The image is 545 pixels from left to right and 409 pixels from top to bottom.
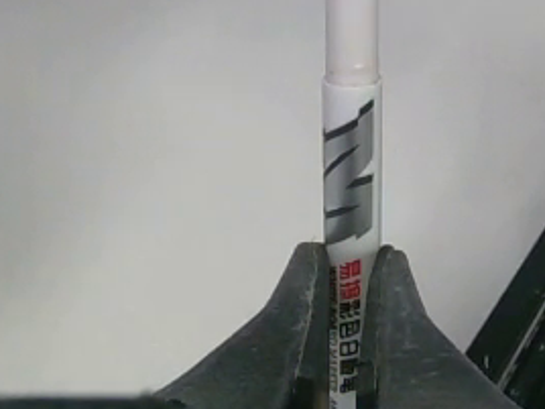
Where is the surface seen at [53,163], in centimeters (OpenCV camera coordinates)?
(-9.3, -1.8, 36.2)

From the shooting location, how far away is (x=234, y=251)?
15.16 inches

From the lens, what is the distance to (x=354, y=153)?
131 millimetres

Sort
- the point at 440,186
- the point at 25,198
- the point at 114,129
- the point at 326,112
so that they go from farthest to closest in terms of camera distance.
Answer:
1. the point at 440,186
2. the point at 114,129
3. the point at 25,198
4. the point at 326,112

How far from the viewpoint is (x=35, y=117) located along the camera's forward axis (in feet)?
1.199

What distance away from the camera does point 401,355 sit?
0.307 feet

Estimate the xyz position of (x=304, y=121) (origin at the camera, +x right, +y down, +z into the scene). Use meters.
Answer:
(0.018, -0.045, 0.429)

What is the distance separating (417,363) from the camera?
0.091 metres

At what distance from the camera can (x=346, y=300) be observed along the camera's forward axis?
0.123 meters

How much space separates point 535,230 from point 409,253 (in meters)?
0.102

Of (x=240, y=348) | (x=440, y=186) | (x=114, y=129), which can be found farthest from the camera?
(x=440, y=186)

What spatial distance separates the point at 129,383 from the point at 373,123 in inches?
9.54

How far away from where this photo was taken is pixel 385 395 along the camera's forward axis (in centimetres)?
8.2

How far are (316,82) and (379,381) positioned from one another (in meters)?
0.366

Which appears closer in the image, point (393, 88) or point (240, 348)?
point (240, 348)

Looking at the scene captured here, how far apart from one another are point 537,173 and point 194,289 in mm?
250

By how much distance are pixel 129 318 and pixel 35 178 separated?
2.83 inches

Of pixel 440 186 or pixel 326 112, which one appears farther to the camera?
pixel 440 186

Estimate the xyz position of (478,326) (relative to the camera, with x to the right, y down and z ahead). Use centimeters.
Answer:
(11.5, 6.8, 43.5)

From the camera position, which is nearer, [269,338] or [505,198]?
[269,338]

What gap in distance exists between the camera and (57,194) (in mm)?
358

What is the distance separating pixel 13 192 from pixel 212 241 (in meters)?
0.088

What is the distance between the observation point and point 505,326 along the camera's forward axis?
1.455 ft
